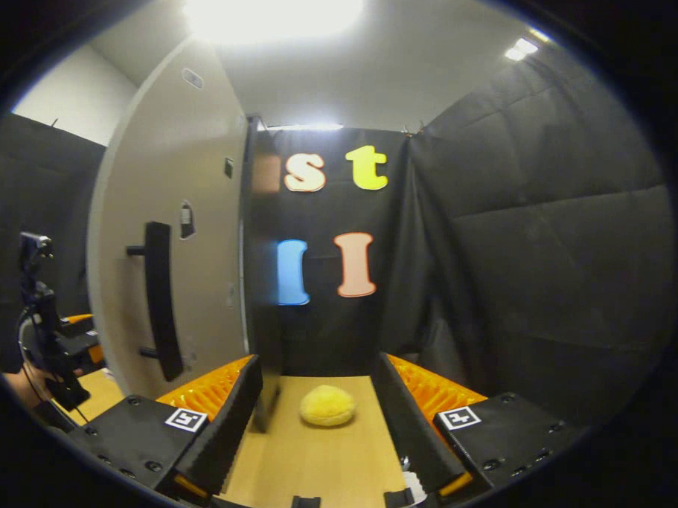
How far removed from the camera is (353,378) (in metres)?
0.737

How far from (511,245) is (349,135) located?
33.81 inches

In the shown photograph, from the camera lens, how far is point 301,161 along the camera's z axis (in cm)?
93.6

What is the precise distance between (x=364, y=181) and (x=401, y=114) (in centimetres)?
79.3

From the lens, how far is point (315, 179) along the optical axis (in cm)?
93.3

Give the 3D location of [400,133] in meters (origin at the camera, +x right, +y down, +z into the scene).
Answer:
(0.313, -0.664, 1.005)

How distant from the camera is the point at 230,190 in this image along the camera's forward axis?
1.168 feet

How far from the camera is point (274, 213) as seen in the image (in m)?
0.633

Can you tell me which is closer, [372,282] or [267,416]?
[267,416]

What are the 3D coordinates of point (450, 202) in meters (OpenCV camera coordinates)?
(0.378, -0.195, 0.729)

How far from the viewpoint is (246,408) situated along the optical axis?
3.77 inches

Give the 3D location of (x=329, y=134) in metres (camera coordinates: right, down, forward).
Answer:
(-0.033, -0.621, 0.975)

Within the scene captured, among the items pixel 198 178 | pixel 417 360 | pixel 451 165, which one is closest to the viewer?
pixel 198 178

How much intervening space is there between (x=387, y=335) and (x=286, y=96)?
1.758 metres

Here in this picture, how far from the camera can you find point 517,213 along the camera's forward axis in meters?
0.469

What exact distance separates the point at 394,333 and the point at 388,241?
0.413 meters

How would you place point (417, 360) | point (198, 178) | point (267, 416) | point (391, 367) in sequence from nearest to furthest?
point (391, 367) < point (198, 178) < point (267, 416) < point (417, 360)

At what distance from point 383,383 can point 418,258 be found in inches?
32.04

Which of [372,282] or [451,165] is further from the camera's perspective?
[372,282]

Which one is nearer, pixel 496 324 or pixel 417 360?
pixel 496 324

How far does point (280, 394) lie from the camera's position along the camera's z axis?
0.602 meters

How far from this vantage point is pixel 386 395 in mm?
112

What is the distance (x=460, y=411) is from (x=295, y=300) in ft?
2.651
